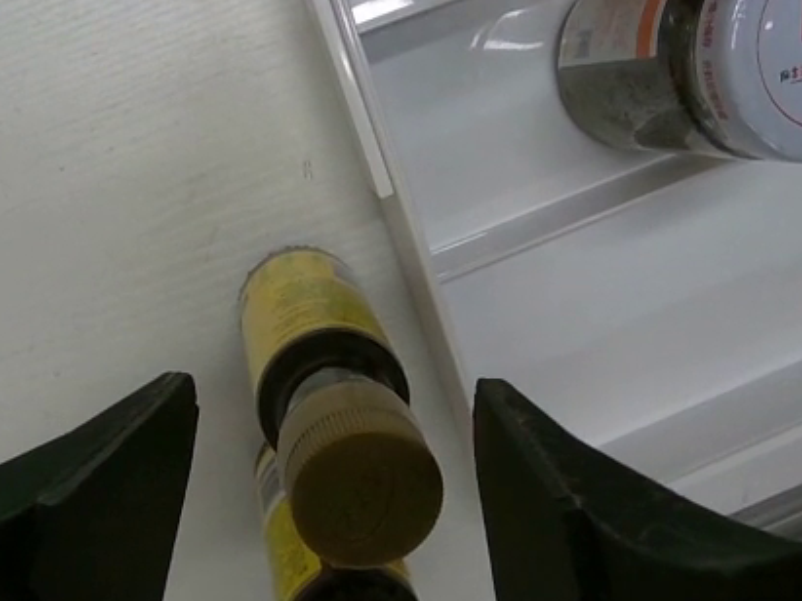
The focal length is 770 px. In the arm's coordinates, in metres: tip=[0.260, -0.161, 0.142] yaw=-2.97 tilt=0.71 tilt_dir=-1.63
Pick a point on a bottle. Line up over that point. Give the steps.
Bottle: at (787, 38)
Going straight down, the gripper lands at: (330, 394)
Error right in the image ≈ 0.113 m
Error up in the image ≈ 0.072 m
Image right, in the arm's axes = (cos(yaw), sin(yaw)) = (cos(-2.97), sin(-2.97)) = (-0.985, -0.171)
Image up, in the arm's axes = (-sin(yaw), cos(yaw)) = (0.171, -0.985)
Move = error right * image right + error up * image up = 0.113 * (-0.985, -0.171) + 0.072 * (0.171, -0.985) = (-0.099, -0.090) m
Target = tip + move = (0.260, -0.161) + (-0.099, -0.090) = (0.161, -0.251) m
Length of the move = sqrt((-0.099)^2 + (-0.090)^2) = 0.134 m
Lined up to begin with (within 0.02 m)? 0.134 >= 0.02, so no
